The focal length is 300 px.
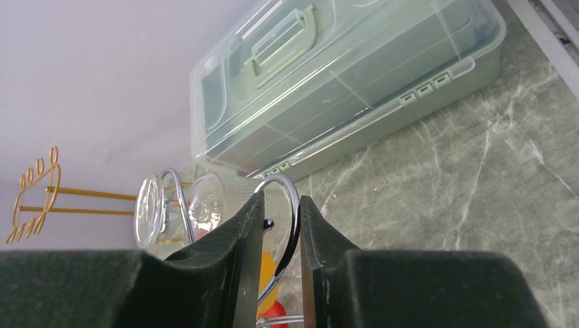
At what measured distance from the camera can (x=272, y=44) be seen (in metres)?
0.378

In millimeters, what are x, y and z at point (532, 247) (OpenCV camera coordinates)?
(271, 96, 333)

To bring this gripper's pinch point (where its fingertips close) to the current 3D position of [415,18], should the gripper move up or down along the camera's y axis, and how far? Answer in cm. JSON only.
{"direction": "up", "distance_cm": 15.3}

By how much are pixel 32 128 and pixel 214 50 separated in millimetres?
473

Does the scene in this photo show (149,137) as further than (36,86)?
Yes

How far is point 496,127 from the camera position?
384mm

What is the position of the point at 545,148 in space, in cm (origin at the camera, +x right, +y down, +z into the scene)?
(29.7, -1.7, 34.6)

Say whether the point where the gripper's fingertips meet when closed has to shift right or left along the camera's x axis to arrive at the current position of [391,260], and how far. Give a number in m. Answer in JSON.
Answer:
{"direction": "right", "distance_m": 0.016}

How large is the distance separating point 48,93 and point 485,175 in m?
0.742

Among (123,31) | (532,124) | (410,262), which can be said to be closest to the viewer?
(410,262)

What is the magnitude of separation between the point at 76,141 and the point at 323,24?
667 mm

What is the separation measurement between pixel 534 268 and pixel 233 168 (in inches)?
16.19

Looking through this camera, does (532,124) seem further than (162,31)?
No

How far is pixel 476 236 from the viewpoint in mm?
370

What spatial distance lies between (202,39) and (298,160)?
10.34 inches

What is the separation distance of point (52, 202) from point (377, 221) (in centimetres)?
50.7

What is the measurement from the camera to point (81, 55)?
48.6 cm

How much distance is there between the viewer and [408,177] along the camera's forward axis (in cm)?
44.3

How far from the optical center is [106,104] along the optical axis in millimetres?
598

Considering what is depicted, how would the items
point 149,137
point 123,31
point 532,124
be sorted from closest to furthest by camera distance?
point 532,124, point 123,31, point 149,137

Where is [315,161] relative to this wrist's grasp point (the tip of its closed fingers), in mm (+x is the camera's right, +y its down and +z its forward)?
(39, -20, 341)

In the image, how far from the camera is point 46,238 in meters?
0.819

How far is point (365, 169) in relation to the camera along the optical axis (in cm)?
49.3

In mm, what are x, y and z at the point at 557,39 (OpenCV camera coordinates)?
(334, -156, 373)

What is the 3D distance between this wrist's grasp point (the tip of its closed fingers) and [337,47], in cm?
21.9

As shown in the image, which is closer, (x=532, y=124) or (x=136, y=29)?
(x=532, y=124)

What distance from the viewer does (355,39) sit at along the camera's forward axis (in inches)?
11.82
